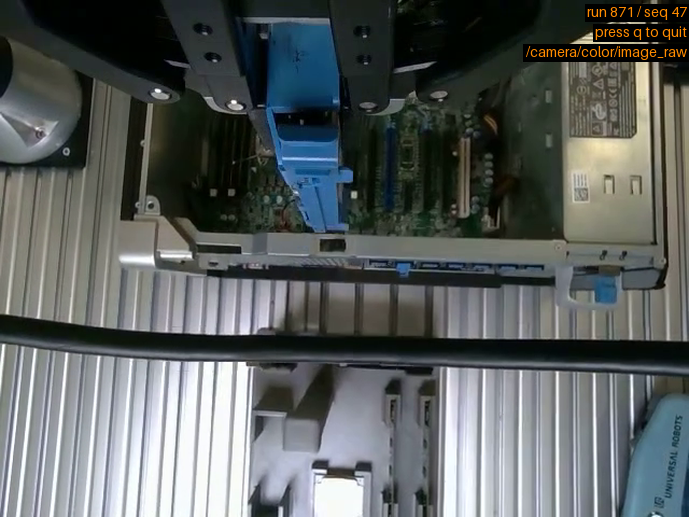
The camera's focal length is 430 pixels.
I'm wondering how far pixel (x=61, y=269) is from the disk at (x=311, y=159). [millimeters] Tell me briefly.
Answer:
It's about 512mm.
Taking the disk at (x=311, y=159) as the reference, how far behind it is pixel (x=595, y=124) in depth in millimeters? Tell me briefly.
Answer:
By about 199mm.
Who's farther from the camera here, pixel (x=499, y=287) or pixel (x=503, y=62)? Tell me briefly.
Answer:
It's pixel (x=499, y=287).
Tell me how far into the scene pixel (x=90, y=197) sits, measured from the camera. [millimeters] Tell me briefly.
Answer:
The depth is 512mm.
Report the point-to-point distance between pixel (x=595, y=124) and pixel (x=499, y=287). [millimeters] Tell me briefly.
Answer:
I get 201mm.
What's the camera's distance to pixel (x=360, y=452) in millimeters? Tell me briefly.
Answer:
Close to 457mm.
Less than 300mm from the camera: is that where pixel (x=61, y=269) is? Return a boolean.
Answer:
false
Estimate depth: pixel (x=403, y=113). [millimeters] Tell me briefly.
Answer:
The camera is 483mm from pixel (x=403, y=113).
